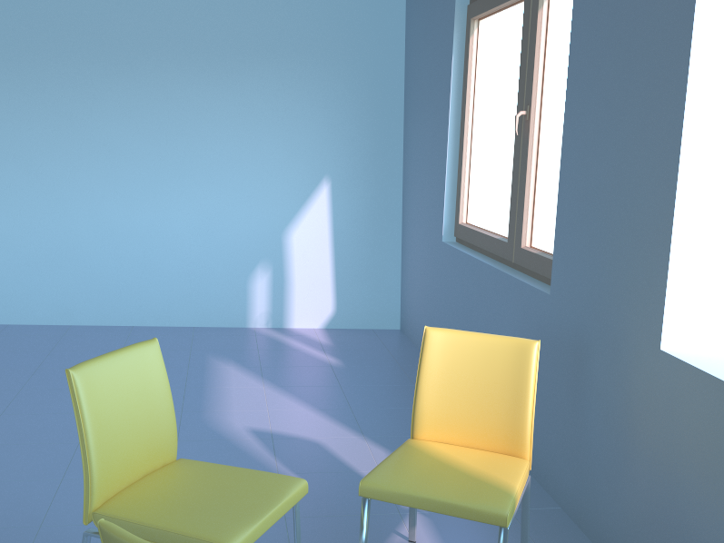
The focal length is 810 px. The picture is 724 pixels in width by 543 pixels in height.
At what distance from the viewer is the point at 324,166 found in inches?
207

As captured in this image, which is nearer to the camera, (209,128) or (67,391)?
(67,391)

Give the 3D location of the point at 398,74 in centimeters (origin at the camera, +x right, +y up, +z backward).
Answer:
(24, 130, -532)

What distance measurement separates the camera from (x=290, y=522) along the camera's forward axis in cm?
264

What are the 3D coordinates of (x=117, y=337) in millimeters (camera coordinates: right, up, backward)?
(-1489, -401, -4875)

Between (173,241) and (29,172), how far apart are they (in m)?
0.97

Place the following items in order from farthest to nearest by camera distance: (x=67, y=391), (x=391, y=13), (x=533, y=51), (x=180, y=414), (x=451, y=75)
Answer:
1. (x=391, y=13)
2. (x=451, y=75)
3. (x=67, y=391)
4. (x=180, y=414)
5. (x=533, y=51)

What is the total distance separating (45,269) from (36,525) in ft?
9.23

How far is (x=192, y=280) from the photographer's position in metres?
5.17

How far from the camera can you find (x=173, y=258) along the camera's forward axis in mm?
5130

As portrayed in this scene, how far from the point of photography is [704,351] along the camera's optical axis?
7.23ft

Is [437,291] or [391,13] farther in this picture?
[391,13]

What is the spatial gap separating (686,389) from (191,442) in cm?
198

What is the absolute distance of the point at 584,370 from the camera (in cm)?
266

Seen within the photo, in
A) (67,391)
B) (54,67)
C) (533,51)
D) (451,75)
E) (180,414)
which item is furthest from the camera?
(54,67)

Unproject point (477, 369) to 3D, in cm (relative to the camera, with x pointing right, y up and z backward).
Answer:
(34, -28, -236)

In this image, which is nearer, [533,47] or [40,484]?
[40,484]

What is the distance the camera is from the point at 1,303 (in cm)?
505

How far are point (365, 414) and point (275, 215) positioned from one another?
1.91 metres

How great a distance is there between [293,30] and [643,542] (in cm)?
392

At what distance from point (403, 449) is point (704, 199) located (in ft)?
3.49

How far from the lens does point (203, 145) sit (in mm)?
5117

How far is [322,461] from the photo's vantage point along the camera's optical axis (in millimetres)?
3140
